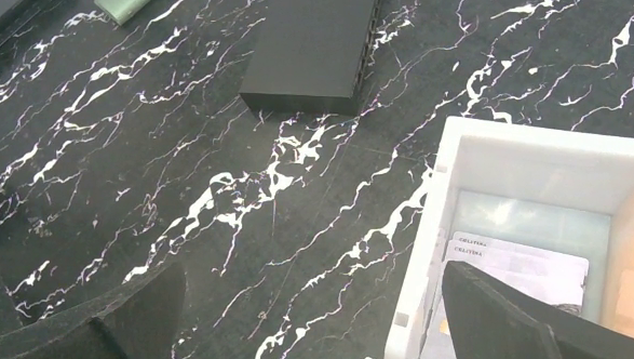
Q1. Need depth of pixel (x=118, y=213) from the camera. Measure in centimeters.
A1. 41.4 centimetres

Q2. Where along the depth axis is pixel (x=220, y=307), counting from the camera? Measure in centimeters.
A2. 34.7 centimetres

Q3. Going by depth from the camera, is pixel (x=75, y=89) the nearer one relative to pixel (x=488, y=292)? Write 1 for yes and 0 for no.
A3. 0

